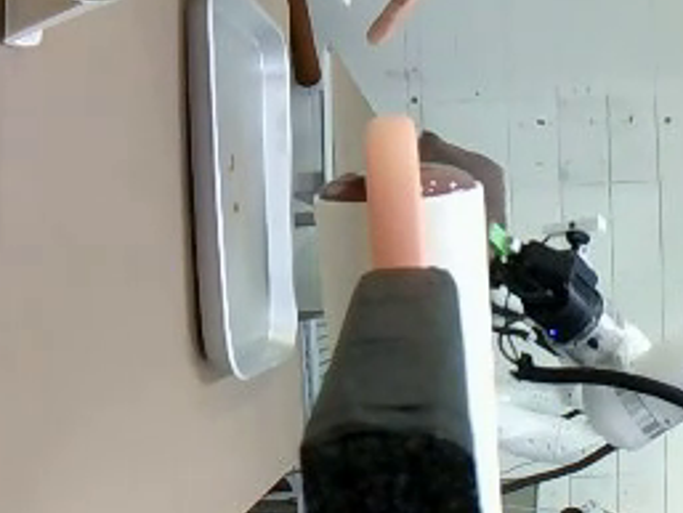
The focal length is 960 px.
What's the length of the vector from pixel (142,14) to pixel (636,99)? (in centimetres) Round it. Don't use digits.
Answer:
Three hundred seventy-nine centimetres.
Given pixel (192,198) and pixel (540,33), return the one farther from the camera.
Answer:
Pixel (540,33).
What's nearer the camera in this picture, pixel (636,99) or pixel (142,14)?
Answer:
Pixel (142,14).
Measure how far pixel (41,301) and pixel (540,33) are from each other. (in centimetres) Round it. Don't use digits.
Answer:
Four hundred centimetres.
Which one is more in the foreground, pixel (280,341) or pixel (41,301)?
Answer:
Pixel (41,301).
